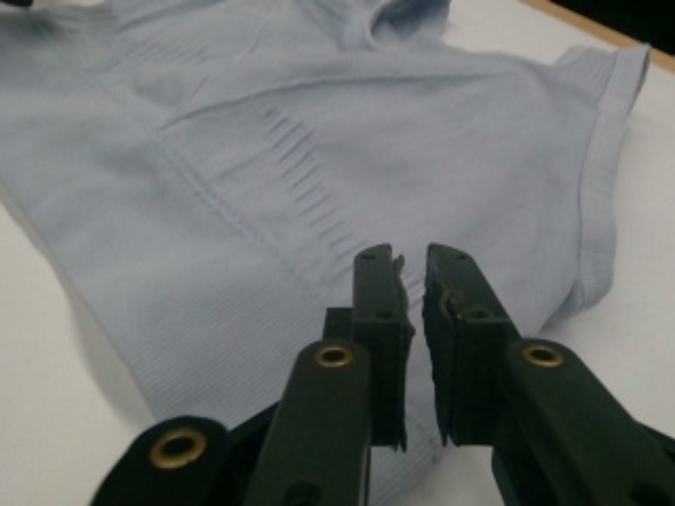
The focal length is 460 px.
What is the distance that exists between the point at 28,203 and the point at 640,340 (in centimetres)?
24.0

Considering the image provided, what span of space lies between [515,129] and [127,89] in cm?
17.8

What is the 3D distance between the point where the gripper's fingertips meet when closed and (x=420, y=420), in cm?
3.4

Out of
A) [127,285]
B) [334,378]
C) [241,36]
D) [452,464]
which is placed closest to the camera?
[334,378]

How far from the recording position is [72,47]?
250mm

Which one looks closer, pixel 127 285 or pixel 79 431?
pixel 79 431

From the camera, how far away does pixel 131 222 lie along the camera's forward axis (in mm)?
175

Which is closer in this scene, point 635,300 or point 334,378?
point 334,378

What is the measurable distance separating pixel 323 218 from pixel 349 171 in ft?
0.082

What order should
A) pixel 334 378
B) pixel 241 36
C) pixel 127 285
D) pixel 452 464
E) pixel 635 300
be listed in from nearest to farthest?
pixel 334 378
pixel 452 464
pixel 127 285
pixel 635 300
pixel 241 36

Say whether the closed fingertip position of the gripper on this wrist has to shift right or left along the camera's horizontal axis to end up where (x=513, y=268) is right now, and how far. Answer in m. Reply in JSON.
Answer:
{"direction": "right", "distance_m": 0.042}

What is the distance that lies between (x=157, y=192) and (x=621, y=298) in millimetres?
190

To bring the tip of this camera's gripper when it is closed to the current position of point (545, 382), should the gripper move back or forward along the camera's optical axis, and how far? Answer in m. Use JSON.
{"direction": "back", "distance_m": 0.051}

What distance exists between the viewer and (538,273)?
14.6 centimetres

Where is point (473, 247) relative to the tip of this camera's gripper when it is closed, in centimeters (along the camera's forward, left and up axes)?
(4.9, -3.1, 0.8)

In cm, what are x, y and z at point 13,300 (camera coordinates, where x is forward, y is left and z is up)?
(15.8, 10.6, -1.6)

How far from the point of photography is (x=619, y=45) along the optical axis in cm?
39.8

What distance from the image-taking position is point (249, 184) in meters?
0.180

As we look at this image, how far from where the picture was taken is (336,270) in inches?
6.12

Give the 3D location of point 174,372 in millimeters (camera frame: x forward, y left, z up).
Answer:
(136, 47, -35)

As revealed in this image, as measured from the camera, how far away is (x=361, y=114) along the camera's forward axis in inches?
7.74

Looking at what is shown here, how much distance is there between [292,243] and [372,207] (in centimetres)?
3.4

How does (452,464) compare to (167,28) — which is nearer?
(452,464)

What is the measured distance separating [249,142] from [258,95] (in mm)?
26

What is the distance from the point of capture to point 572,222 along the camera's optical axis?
0.524ft

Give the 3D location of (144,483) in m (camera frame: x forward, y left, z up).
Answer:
(0.053, 0.021, -0.026)

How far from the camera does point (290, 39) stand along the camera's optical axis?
0.237m
